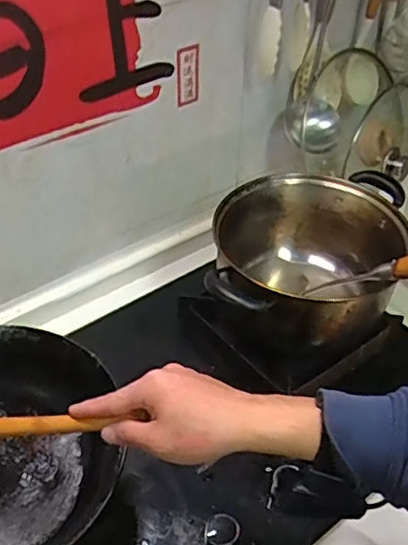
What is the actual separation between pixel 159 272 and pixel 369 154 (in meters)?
0.390

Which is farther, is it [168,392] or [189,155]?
[189,155]

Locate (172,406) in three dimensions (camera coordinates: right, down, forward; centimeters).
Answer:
(-2.5, 10.8, 44.3)

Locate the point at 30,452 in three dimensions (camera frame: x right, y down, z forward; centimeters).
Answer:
(-19.4, 20.3, 61.9)

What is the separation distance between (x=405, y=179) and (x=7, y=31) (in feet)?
2.093

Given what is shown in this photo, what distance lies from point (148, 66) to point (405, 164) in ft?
1.431

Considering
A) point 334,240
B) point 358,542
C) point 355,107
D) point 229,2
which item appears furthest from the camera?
point 355,107

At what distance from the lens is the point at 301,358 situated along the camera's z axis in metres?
0.758

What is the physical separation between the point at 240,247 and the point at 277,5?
1.016 feet

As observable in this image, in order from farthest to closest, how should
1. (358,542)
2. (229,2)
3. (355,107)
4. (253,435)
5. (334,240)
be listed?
(355,107) > (334,240) > (229,2) > (358,542) > (253,435)

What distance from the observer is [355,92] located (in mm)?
989

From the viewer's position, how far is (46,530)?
1.806ft

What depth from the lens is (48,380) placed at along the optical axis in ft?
2.064

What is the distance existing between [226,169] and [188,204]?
84 millimetres

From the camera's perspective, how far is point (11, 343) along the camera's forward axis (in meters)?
0.654

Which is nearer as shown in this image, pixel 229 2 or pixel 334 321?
pixel 334 321

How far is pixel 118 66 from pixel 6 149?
6.73 inches

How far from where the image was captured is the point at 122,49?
73.0 centimetres

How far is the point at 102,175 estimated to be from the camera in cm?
80.3

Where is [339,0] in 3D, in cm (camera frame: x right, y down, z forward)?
(19.1, -37.4, 85.7)

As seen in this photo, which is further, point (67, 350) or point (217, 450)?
point (67, 350)

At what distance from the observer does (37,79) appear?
2.219 feet

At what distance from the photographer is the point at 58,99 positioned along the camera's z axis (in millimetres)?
708
